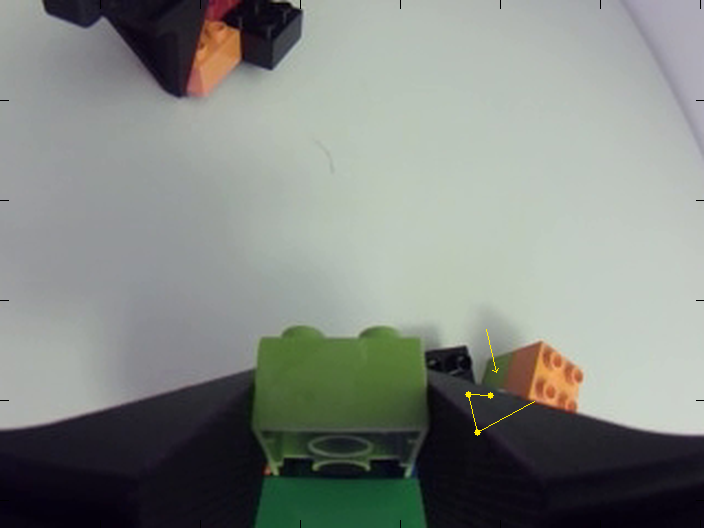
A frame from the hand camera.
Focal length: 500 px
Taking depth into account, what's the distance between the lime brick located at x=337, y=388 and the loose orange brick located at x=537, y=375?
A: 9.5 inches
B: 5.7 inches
B: 5.7 inches
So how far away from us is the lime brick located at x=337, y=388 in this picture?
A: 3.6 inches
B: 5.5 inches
A: 3.6 inches
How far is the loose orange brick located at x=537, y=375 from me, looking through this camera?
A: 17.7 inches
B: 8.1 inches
B: 8.1 inches
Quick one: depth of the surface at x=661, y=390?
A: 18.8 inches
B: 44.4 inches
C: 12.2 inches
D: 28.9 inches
C: 12.2 inches
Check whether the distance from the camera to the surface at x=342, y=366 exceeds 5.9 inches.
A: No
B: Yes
A: No
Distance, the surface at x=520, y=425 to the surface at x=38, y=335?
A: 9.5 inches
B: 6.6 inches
B: 6.6 inches
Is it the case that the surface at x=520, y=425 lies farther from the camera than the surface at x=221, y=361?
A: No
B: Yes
A: No
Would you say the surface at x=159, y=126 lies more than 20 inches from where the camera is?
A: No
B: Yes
A: No
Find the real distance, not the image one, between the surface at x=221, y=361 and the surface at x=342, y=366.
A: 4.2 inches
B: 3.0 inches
A: 4.2 inches
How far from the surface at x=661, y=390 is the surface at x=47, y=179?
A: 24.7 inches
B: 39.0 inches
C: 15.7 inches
C: 15.7 inches
